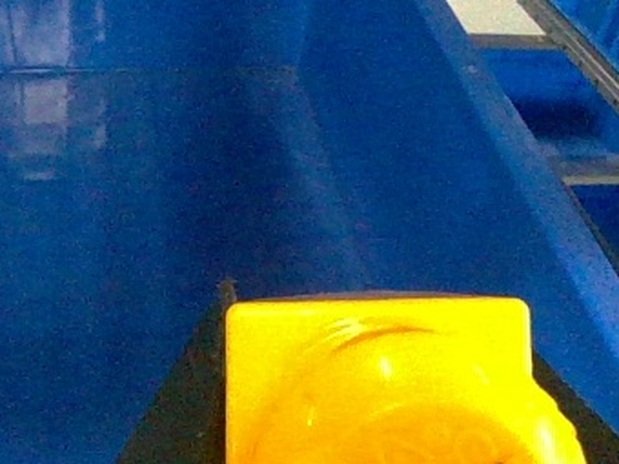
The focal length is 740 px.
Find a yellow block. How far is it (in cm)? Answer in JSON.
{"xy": [401, 444], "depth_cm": 6.1}
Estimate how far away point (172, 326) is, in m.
0.422
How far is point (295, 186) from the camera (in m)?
0.515
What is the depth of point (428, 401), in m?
0.062
